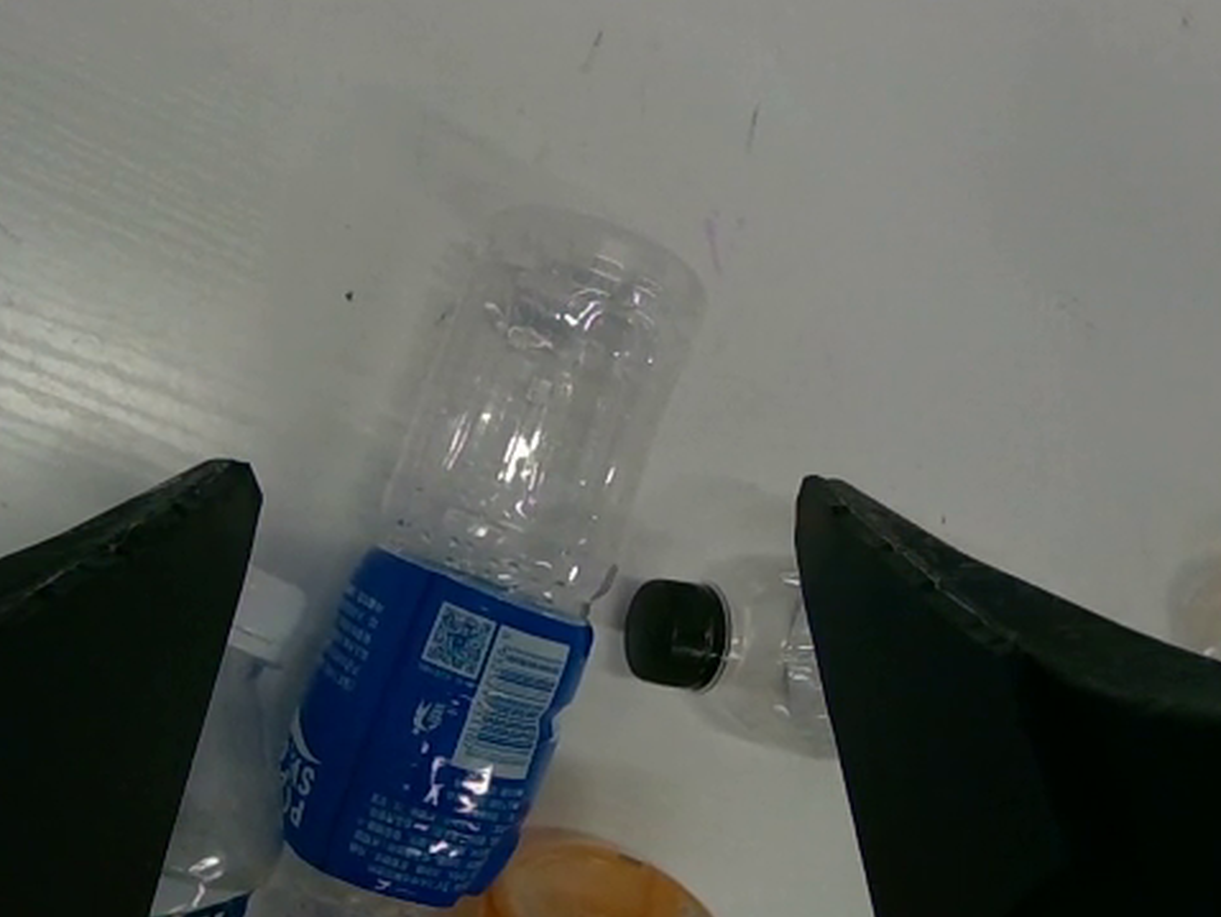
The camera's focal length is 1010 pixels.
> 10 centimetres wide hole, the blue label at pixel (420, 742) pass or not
yes
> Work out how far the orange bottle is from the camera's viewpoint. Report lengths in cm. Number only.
25.2
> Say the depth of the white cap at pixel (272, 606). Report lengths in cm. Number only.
22.3
